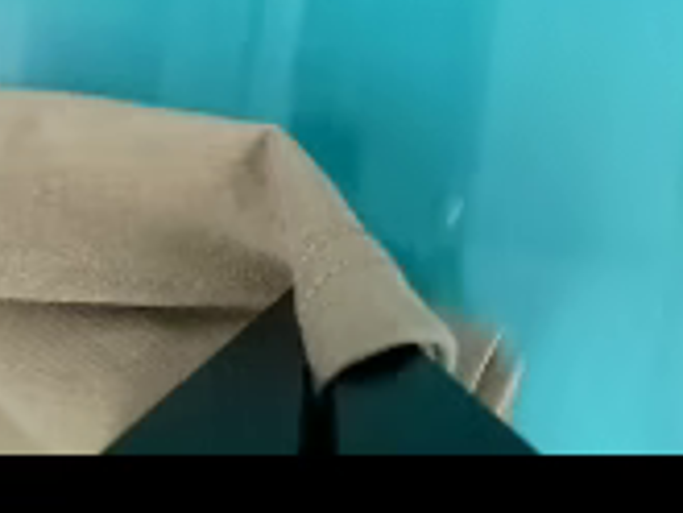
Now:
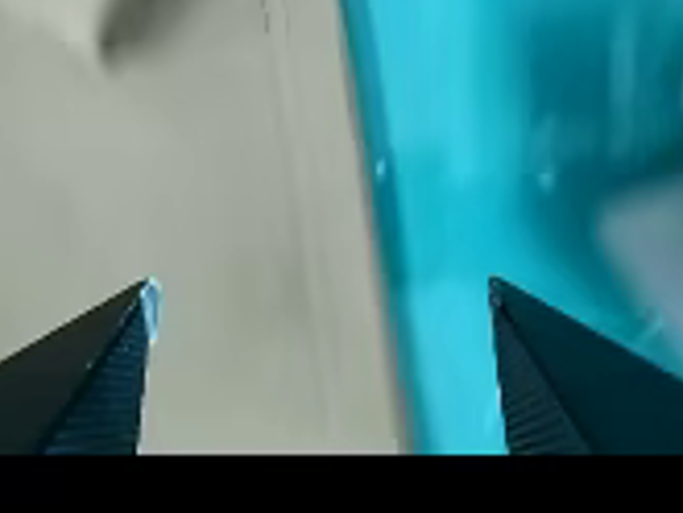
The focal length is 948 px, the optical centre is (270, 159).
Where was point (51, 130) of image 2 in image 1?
out of view
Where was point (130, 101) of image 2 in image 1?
out of view
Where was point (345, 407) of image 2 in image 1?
out of view
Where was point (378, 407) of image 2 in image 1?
out of view
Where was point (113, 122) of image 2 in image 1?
out of view
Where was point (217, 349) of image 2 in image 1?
out of view
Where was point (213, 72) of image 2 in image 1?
out of view
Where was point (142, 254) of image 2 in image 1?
out of view
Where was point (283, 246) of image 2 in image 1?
out of view
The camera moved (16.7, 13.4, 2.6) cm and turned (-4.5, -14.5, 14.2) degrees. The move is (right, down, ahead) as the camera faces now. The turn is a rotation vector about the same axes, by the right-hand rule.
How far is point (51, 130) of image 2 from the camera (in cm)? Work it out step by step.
Same point in image 1: out of view, so can't triangulate
Depth ≈ 30.1 cm
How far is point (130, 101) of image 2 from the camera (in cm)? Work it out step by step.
Same point in image 1: out of view, so can't triangulate
Depth ≈ 29.4 cm
